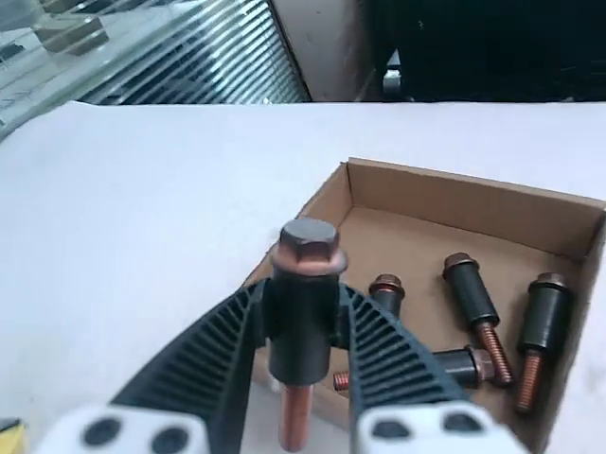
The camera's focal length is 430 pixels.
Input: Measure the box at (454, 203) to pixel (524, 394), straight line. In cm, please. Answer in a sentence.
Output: Pixel (524, 394) lies at a distance from the box at (454, 203) of about 12.1 centimetres.
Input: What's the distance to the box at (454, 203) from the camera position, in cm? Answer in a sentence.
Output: The camera is separated from the box at (454, 203) by 27.2 centimetres.
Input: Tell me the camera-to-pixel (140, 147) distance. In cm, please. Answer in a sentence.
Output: In this image, the depth of pixel (140, 147) is roughly 49.1 centimetres.
